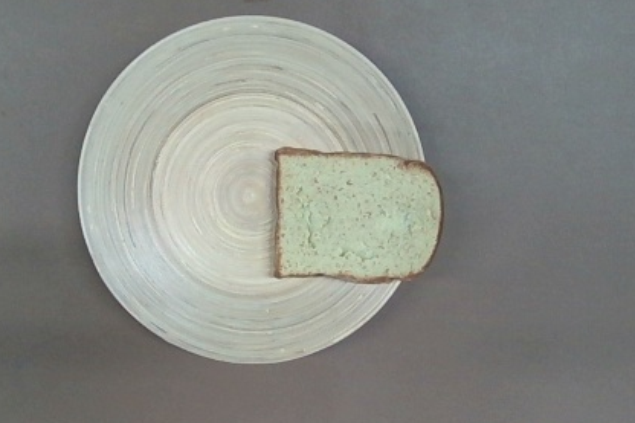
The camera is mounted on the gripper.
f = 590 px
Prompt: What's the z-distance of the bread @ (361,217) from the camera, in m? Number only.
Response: 0.508

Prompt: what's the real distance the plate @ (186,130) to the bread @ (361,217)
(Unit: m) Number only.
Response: 0.172

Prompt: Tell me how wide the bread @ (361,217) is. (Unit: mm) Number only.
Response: 141

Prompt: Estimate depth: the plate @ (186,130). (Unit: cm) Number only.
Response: 52.6

